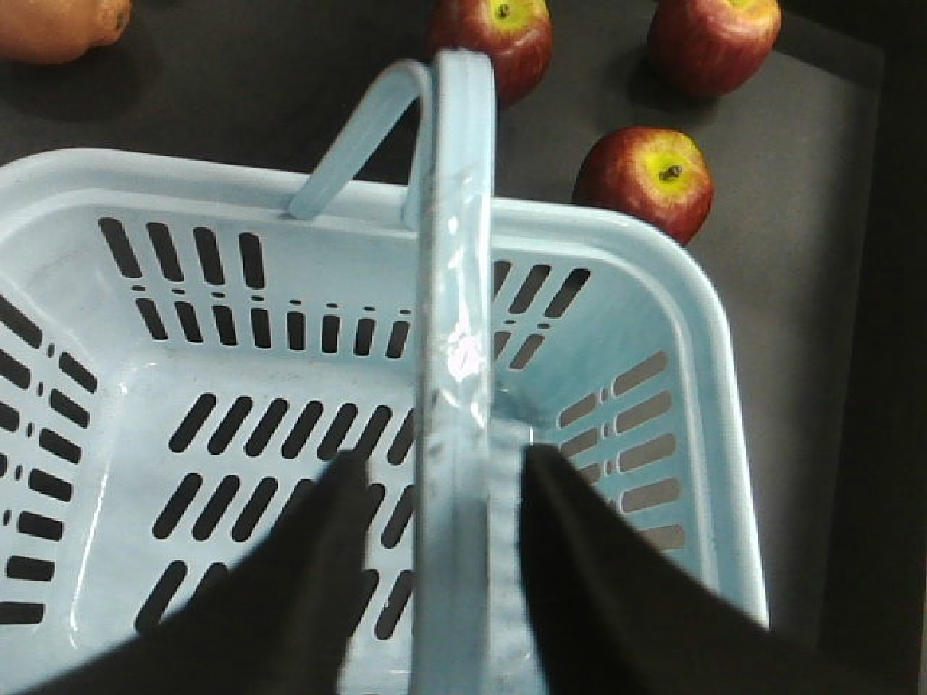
- What is the lateral distance, with direction, from the gripper tips to the yellow fruit?
1: left 208 mm
2: right 208 mm
- 1: left 208 mm
- What is the lateral distance, with direction, from the gripper tips to the red apple seen at (706, 44)?
1: right 169 mm
2: left 169 mm
- 1: right 169 mm
- What is the lateral distance, with direction, from the gripper tips to the basket?
1: left 108 mm
2: right 108 mm
- 1: left 108 mm
- how far ahead of the gripper tips is the basket along its axis
1: 104 mm
2: 48 mm
3: 225 mm
- 3: 225 mm
